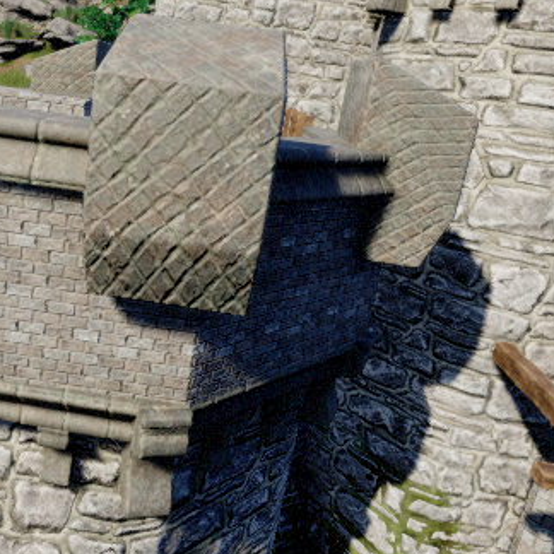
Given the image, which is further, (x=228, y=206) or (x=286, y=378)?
(x=286, y=378)

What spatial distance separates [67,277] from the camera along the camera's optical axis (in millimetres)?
4743

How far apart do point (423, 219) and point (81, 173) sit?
4.02 meters

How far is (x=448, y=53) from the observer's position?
32.1ft

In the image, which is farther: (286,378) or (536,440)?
(536,440)

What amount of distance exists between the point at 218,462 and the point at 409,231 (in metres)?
3.50

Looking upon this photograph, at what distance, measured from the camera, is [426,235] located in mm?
6735

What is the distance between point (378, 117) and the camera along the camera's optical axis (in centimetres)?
623

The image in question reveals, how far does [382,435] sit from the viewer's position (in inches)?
464

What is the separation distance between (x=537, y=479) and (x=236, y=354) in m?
3.85

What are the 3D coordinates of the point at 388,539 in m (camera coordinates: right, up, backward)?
(2.09, -5.20, -12.06)

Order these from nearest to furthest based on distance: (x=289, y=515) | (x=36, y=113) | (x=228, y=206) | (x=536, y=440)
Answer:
1. (x=228, y=206)
2. (x=36, y=113)
3. (x=536, y=440)
4. (x=289, y=515)

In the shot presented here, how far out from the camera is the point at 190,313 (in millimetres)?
4999

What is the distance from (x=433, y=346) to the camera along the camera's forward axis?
35.5ft

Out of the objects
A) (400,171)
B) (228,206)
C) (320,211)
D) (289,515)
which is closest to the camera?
(228,206)

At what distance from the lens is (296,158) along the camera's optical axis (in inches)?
203

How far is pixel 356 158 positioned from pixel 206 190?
2471mm

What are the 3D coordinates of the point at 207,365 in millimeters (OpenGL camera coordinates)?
(-709, -838, -5370)

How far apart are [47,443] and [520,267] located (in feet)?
26.1

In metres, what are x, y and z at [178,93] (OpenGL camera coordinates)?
(-0.70, 1.29, -3.67)

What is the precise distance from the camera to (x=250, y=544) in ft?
27.3

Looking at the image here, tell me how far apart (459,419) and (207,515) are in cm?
555
